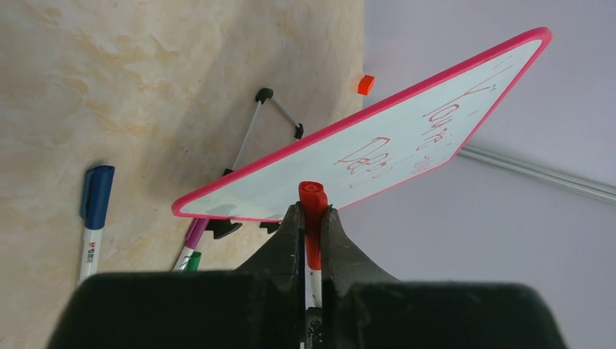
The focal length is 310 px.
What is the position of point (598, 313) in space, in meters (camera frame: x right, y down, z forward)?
(0.643, 0.312, 0.701)

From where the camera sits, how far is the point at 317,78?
0.495m

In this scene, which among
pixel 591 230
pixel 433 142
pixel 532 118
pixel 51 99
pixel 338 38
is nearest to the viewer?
pixel 51 99

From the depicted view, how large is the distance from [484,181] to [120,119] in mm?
879

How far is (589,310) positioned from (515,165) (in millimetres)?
369

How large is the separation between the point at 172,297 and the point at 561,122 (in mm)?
837

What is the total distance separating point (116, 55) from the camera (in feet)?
0.605

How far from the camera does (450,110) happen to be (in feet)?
0.890

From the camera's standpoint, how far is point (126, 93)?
198mm

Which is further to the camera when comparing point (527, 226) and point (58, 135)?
point (527, 226)

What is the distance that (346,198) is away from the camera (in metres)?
0.508

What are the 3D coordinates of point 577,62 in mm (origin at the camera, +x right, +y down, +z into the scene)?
(454, -192, 533)

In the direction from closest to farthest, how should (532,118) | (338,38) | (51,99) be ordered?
(51,99), (338,38), (532,118)

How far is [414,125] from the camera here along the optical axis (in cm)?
27.0

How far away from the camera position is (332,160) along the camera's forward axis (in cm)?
27.3

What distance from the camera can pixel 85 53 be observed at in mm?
168

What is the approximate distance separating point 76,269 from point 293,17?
0.318 meters

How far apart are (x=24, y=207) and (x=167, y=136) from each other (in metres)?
0.100

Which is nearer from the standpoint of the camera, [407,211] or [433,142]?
[433,142]

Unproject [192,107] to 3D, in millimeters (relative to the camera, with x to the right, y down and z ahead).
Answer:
(-100, -55, 258)

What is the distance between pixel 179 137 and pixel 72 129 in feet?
0.280

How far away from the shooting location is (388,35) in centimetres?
65.3

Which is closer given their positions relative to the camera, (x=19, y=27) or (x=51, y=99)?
(x=19, y=27)
